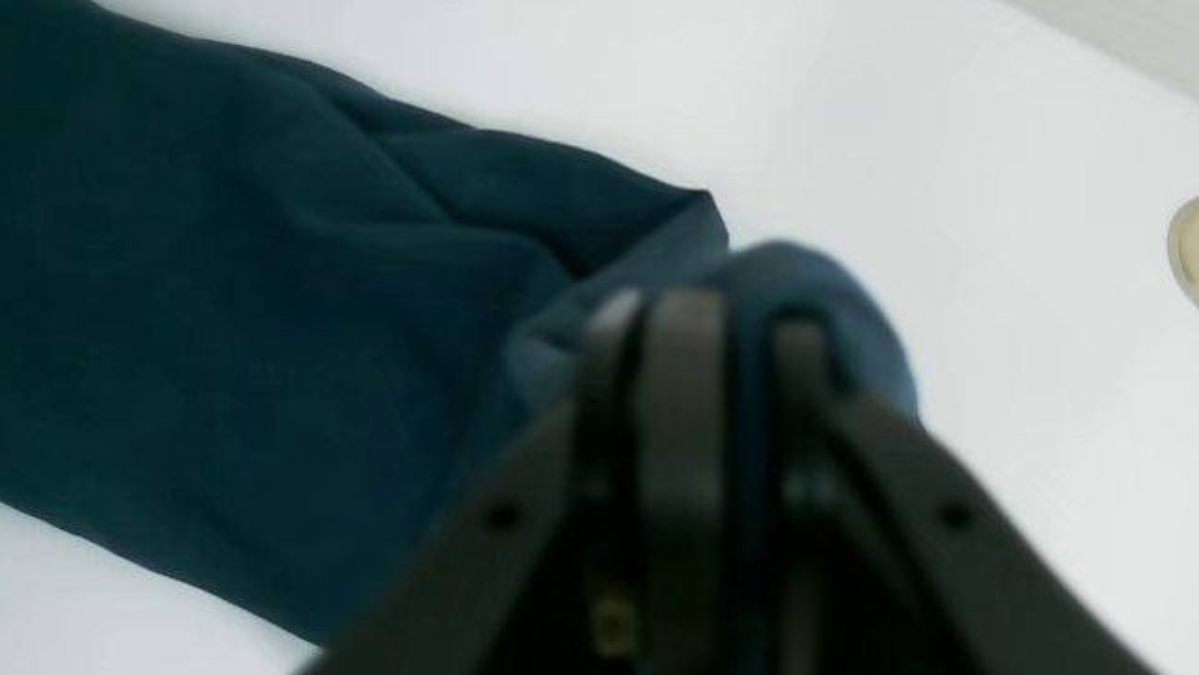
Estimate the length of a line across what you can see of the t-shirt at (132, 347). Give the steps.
Real size ≈ 17.7 cm
Edges: (65, 528), (244, 49)
Size in pixels = √((244 - 65)² + (528 - 49)²) = 511 px
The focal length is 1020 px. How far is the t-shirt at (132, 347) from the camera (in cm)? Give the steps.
Depth = focal length · real size / size in pixels = 1020 · 17.7 / 511 = 35.3 cm
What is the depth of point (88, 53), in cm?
35.6
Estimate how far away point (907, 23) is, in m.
0.460
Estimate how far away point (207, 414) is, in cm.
33.7
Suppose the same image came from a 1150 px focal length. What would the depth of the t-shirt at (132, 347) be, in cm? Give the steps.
Depth = focal length · real size / size in pixels = 1150 · 17.7 / 511 = 39.8 cm
